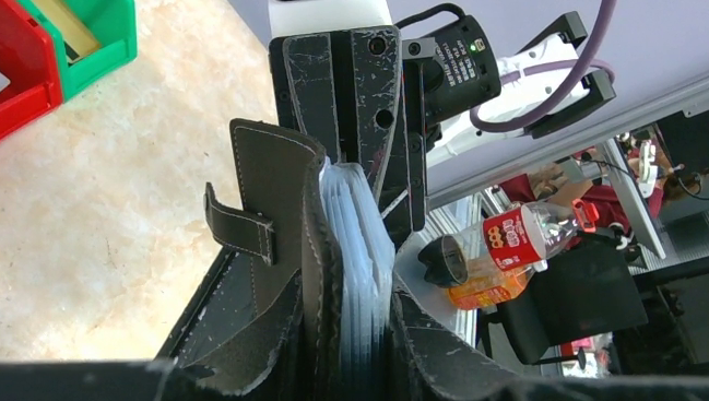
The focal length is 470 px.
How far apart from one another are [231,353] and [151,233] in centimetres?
46.1

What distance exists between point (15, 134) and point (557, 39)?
50.6 centimetres

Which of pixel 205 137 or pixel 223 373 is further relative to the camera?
pixel 205 137

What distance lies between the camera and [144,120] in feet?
1.79

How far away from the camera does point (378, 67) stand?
0.680 ft

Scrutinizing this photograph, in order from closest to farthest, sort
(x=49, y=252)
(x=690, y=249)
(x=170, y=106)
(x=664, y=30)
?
(x=49, y=252), (x=170, y=106), (x=664, y=30), (x=690, y=249)

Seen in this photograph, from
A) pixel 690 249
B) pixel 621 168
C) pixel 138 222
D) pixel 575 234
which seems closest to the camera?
pixel 138 222

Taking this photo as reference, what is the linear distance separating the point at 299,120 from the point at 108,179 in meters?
0.35

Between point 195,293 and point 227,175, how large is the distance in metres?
0.17

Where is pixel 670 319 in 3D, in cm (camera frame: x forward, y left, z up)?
(420.1, -283.4, -107.0)

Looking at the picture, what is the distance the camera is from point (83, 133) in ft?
1.57

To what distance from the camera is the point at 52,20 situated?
0.48 meters

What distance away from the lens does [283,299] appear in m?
0.11

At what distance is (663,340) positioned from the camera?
13.675 feet

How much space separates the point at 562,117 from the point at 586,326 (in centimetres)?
254.5

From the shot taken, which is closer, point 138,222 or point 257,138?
point 257,138

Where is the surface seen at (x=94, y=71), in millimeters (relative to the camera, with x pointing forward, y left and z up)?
(474, 263, 130)

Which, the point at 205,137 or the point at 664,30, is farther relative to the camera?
the point at 664,30

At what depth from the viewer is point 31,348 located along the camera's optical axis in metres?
0.37

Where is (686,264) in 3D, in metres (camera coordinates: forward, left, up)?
(4.225, -2.984, -0.580)

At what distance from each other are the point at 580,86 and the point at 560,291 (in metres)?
2.56

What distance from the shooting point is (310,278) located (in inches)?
3.87

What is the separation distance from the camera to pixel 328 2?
0.22 m
